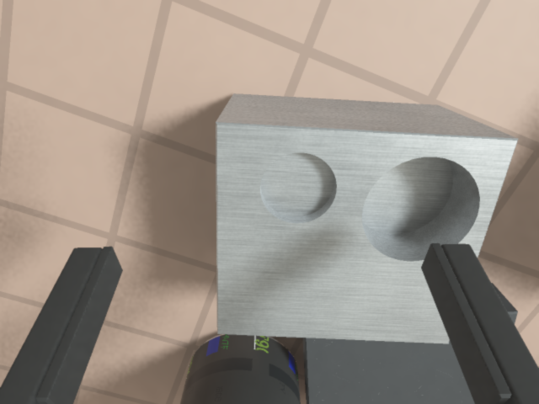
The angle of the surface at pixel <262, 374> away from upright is 0 degrees.
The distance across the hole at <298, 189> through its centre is 24mm.
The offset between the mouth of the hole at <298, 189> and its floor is 5mm.
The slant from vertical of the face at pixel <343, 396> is 90 degrees.
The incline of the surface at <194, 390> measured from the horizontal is 90 degrees.
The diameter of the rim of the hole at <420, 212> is 38mm.
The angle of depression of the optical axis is 66 degrees.
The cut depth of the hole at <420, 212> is 19mm.
